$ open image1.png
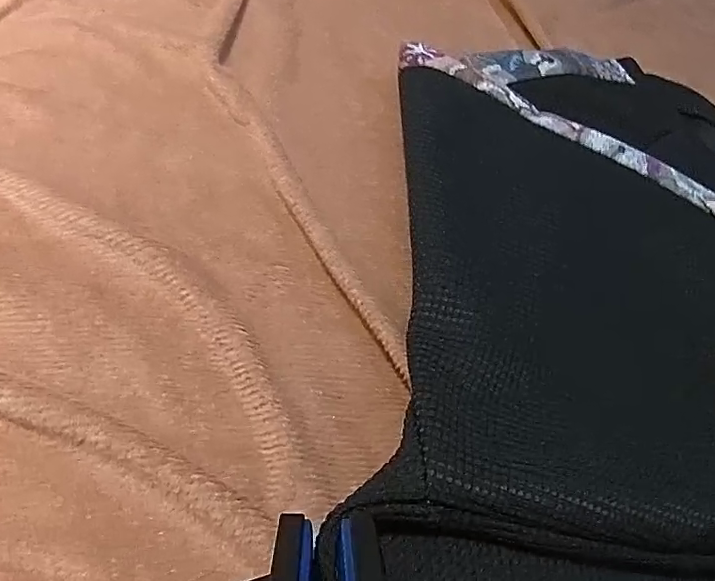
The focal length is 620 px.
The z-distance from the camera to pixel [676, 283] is 201 mm.
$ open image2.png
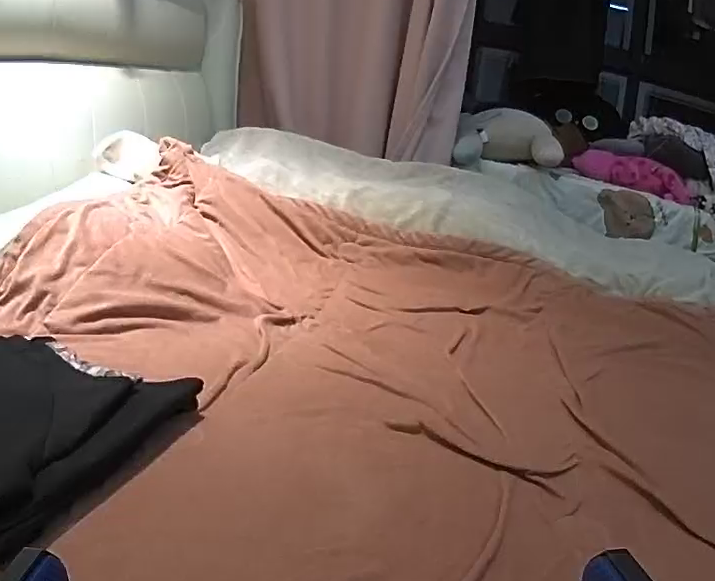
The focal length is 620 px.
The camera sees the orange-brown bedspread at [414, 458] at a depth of 582 mm.
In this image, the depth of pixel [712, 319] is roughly 1112 mm.
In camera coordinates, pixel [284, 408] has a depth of 644 mm.
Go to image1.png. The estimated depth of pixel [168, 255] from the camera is 177 mm.
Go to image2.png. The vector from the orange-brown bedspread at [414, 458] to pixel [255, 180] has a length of 877 mm.
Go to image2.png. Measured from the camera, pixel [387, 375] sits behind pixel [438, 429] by 122 mm.
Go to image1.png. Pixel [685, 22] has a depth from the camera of 416 mm.
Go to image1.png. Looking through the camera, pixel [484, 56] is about 280 mm away.
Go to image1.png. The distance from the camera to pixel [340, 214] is 204 mm.
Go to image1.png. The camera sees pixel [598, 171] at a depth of 235 mm.
